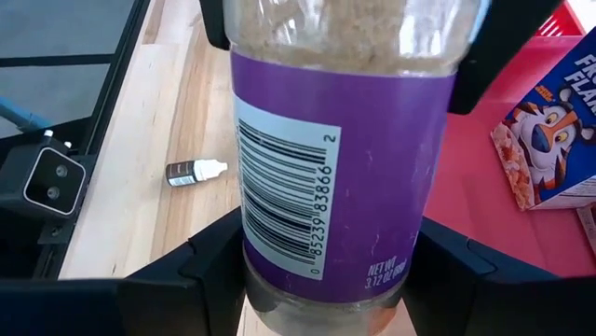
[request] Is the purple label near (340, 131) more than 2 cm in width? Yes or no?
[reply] Yes.
